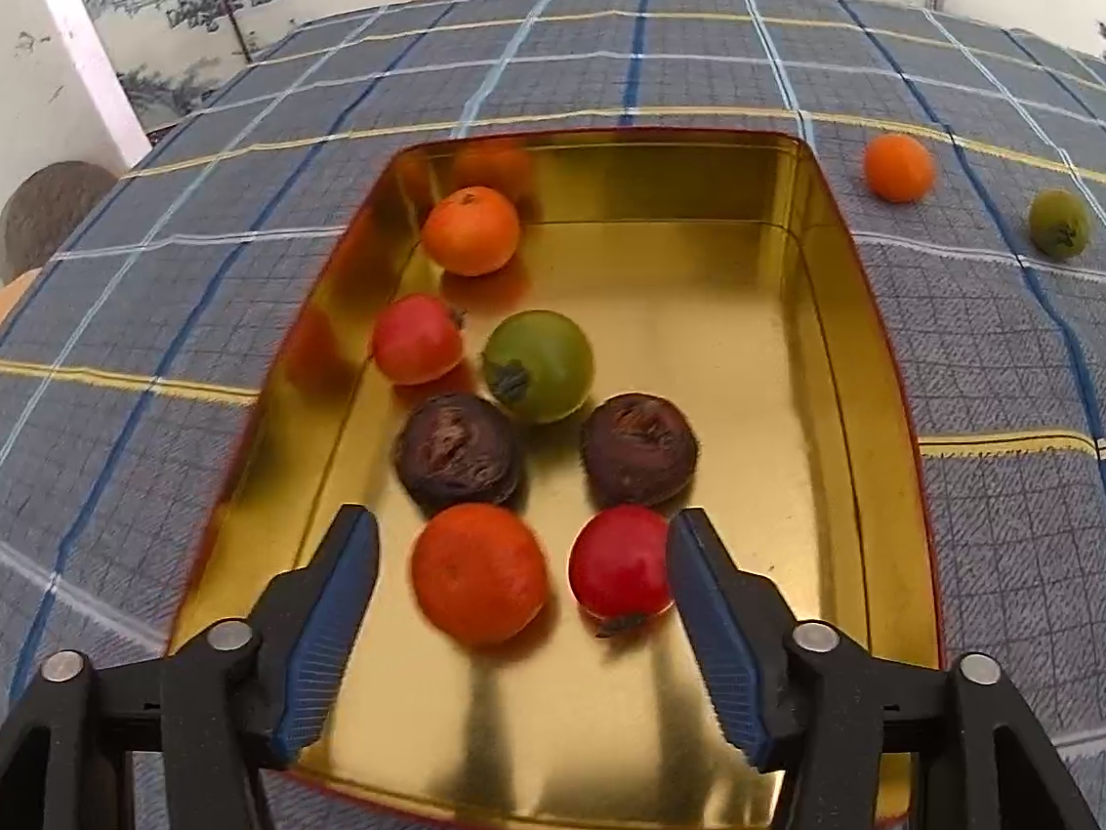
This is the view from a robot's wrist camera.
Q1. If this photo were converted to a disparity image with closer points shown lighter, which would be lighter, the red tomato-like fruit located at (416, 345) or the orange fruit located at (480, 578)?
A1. the orange fruit

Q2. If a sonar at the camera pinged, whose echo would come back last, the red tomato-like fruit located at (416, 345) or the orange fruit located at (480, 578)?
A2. the red tomato-like fruit

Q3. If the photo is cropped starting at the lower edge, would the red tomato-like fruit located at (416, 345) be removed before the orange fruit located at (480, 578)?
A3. no

